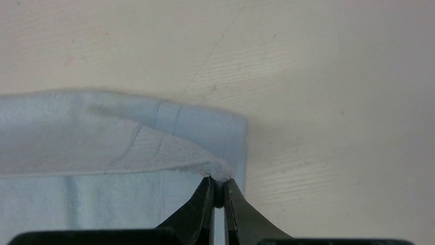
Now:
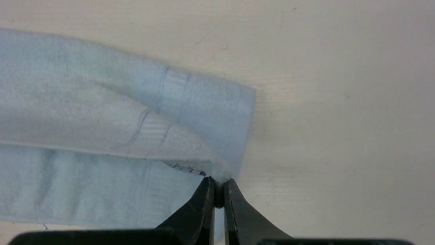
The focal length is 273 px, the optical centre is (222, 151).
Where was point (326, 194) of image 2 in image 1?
[333, 210]
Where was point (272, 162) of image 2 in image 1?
[277, 189]
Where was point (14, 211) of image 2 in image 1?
out of view
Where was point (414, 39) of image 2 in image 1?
[401, 43]
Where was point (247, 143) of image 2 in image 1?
[250, 176]
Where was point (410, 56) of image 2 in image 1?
[399, 62]
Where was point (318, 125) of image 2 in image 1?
[316, 147]
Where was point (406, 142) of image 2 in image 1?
[406, 148]
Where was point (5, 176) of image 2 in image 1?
hidden
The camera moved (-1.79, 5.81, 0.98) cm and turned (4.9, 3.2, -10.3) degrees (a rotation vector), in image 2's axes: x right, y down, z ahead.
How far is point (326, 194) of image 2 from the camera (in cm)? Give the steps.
Match in image 1: (333, 210)
Lens distortion: small
Corrected for the turn = (333, 210) rotated by (-4.9, -3.2, 10.3) degrees = (304, 251)
Shift in y = 251 − 194 = 57 px
Pixels from centre = 251 − 151 = 100 px
Depth = (focal length × move down − pixels from centre × move ahead) / shift = (273 × 5.81 − 100 × 0.98) / 57 = (1586.13 − 98) / 57 = 1488.13 / 57 = 26.1 cm
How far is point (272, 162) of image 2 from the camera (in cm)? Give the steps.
Match in image 1: (277, 189)
Lens distortion: small
Corrected for the turn = (277, 189) rotated by (-4.9, -3.2, 10.3) degrees = (252, 221)
Shift in y = 221 − 162 = 59 px
Pixels from centre = 221 − 151 = 70 px
Depth = (focal length × move down − pixels from centre × move ahead) / shift = (273 × 5.81 − 70 × 0.98) / 59 = (1586.13 − 68.6) / 59 = 1517.53 / 59 = 25.7 cm
